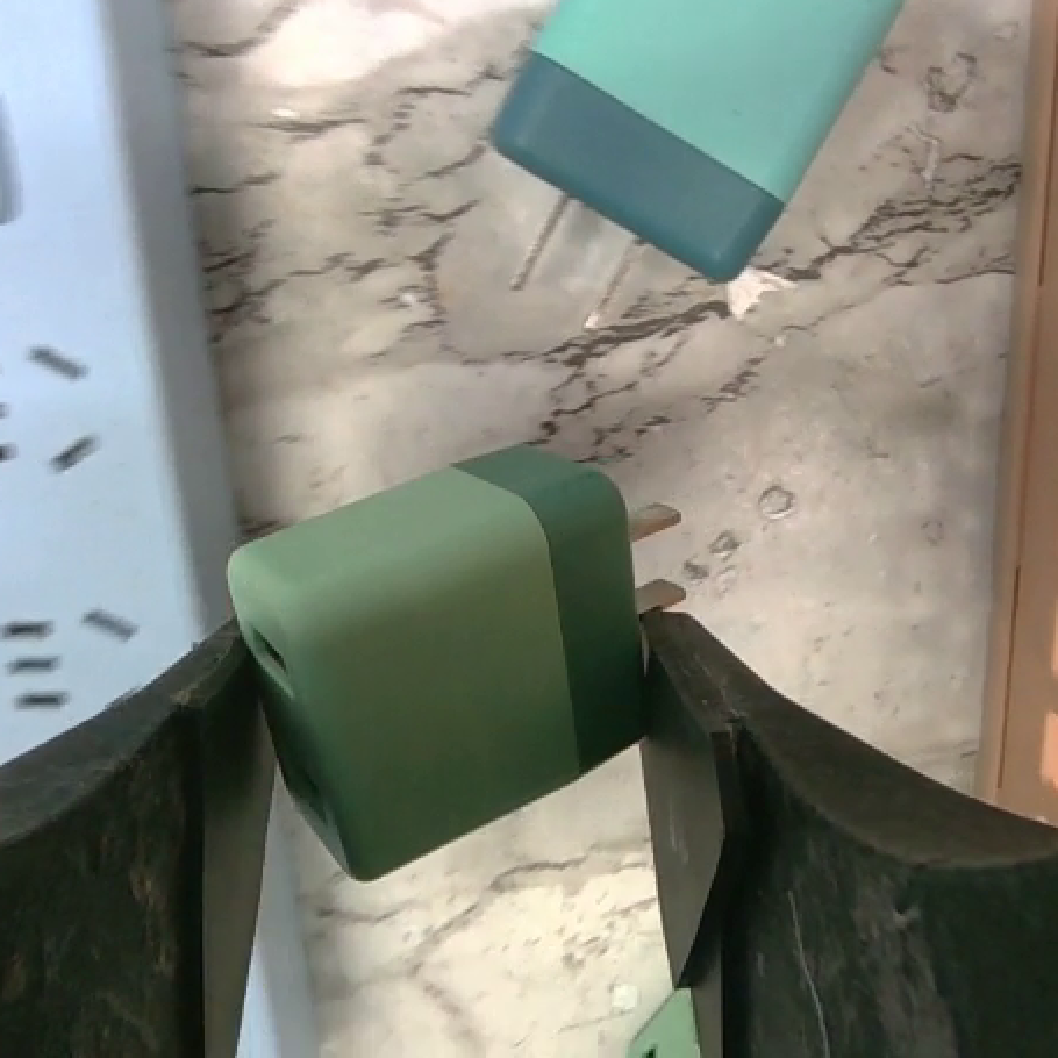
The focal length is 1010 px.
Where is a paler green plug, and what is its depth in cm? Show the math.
Pixel: (440, 605)
Endpoints: (269, 726), (632, 588)
Size in pixels = √((632 − 269)² + (726 − 588)²) = 388 px
Real size ≈ 4.8 cm
Depth = focal length × real size / size in pixels = 1010 × 4.8 / 388 = 12.5 cm
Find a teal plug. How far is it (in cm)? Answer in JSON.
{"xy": [705, 45], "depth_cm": 13.1}
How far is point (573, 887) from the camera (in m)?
0.206
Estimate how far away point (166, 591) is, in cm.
15.7
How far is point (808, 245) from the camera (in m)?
0.164
